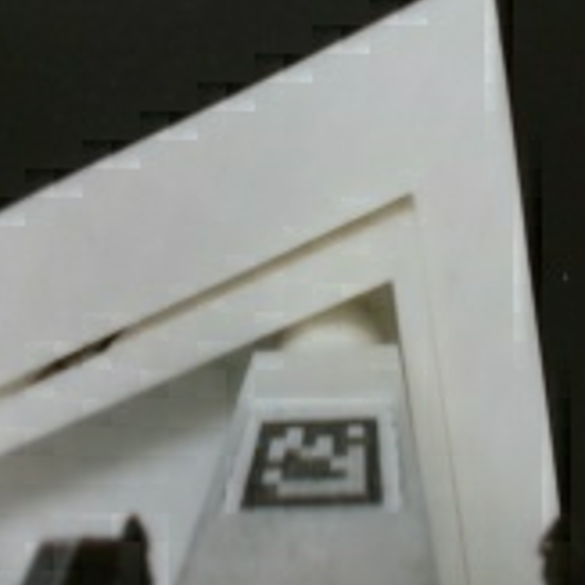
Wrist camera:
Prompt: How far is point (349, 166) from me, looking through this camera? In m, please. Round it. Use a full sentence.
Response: In camera coordinates, point (349, 166) has a depth of 0.11 meters.

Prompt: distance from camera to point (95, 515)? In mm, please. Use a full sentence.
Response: From where the picture was taken, point (95, 515) is about 157 millimeters away.

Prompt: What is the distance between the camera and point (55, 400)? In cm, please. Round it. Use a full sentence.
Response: In camera coordinates, point (55, 400) has a depth of 12 centimeters.

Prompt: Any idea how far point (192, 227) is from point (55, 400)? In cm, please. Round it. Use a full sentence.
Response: A string stretched from point (192, 227) to point (55, 400) would measure 4 centimeters.

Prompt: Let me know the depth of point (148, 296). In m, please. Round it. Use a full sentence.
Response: The camera is separated from point (148, 296) by 0.12 meters.

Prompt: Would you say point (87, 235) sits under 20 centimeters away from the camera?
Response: Yes.

